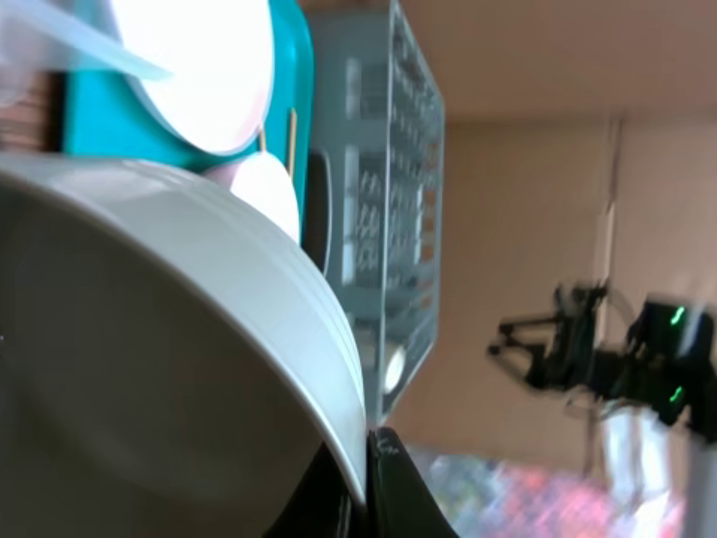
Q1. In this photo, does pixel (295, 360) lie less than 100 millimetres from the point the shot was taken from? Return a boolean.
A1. true

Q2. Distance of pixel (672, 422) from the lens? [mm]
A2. 517

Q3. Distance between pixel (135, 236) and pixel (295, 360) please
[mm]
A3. 27

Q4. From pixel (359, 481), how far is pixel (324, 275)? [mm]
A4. 499

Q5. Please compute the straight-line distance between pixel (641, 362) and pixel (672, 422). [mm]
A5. 71

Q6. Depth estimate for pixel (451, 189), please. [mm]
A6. 1189

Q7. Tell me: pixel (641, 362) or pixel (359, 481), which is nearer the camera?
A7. pixel (359, 481)

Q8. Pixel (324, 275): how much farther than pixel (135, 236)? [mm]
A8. 502

